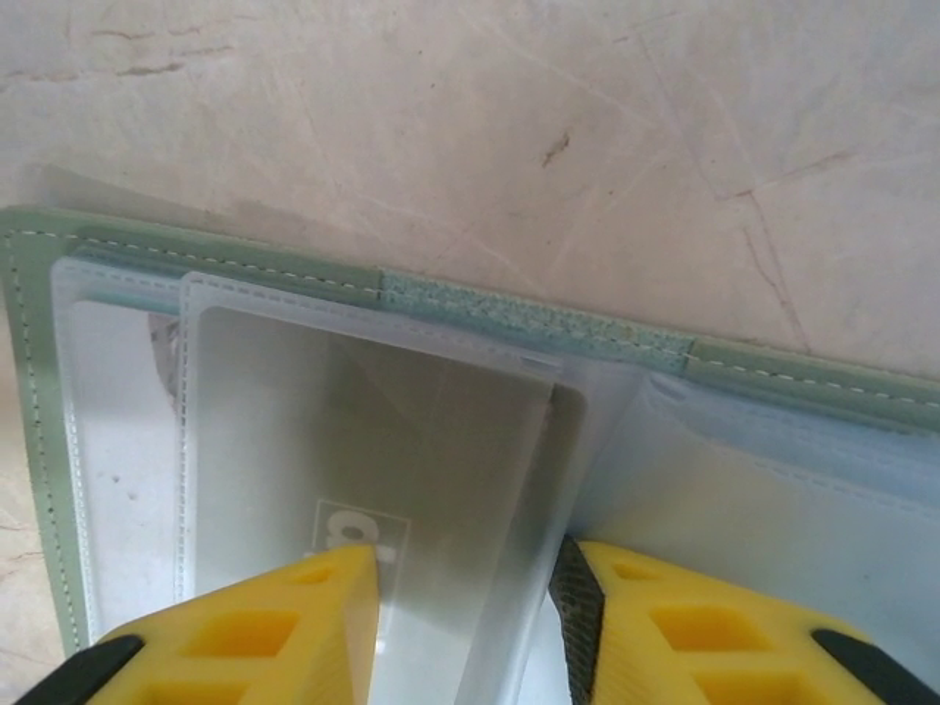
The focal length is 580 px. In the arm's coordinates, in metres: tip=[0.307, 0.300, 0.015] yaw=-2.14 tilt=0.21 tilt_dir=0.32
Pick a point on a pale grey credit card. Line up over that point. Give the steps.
Pale grey credit card: pixel (369, 442)
Where the gripper would land: (475, 558)
Error right in the picture ≈ -0.017 m
Error up in the picture ≈ 0.021 m
Picture right, in the arm's axes = (cos(yaw), sin(yaw)) = (cos(-2.14), sin(-2.14)) = (-0.539, -0.842)
Picture up, in the arm's axes = (-sin(yaw), cos(yaw)) = (0.842, -0.539)
Move = error right × picture right + error up × picture up = -0.017 × (-0.539, -0.842) + 0.021 × (0.842, -0.539) = (0.027, 0.003) m
Target = tip + move = (0.307, 0.300) + (0.027, 0.003) = (0.334, 0.303) m
Length of the move = √(0.027² + 0.003²) = 0.027 m
Lined up before moving (within 0.02 m)? 0.027 ≥ 0.02, so no
